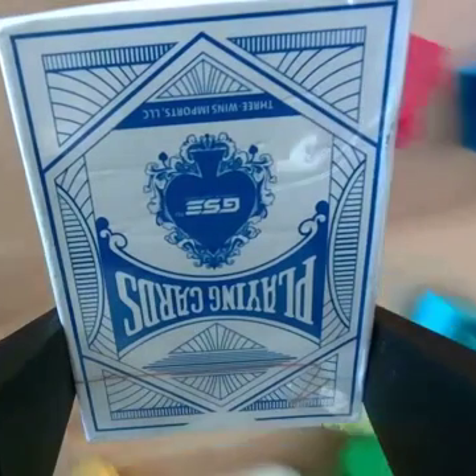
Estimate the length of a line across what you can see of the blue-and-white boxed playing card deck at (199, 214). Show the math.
True span ≈ 6.4 cm
Endpoints: (39, 225), (386, 202)
Span in the image = sqrt((386 - 39)^2 + (225 - 202)^2) = 348 px
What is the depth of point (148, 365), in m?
0.09
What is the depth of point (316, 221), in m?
0.08
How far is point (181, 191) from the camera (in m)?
0.08
